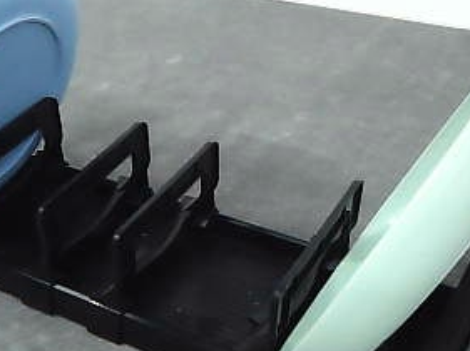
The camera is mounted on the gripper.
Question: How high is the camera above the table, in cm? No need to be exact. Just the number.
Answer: 32

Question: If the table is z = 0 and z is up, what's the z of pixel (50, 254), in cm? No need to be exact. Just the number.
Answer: 4

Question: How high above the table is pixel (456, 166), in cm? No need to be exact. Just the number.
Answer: 17

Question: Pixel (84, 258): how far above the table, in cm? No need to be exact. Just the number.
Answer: 2

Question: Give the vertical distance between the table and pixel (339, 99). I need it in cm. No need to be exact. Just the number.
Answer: 0

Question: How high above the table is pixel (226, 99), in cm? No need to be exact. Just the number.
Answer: 0

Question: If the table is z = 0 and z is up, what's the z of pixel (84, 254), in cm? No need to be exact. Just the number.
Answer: 2

